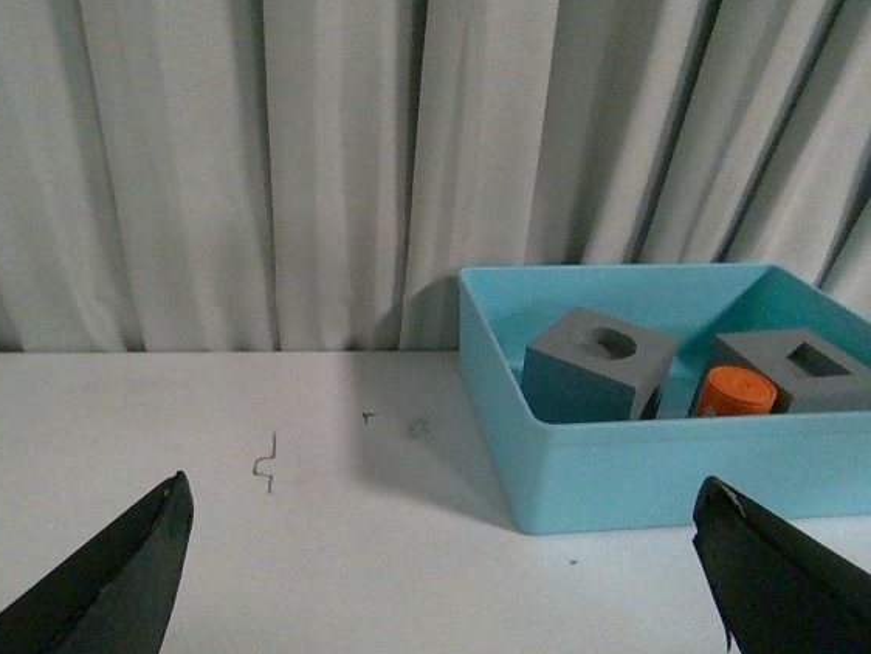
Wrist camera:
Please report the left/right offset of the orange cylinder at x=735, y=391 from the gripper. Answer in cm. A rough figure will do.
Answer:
right by 25
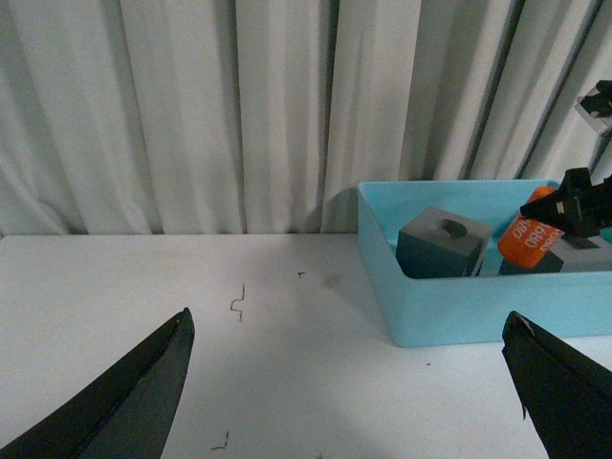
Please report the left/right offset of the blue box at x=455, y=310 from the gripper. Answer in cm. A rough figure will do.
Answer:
right by 15
